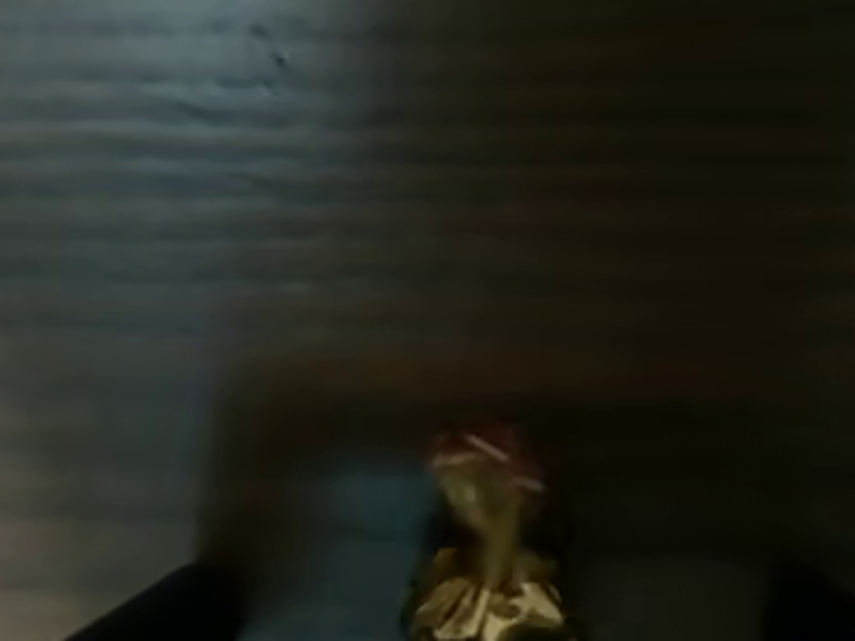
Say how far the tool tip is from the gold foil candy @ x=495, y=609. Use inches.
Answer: The gap is 0.7 inches.
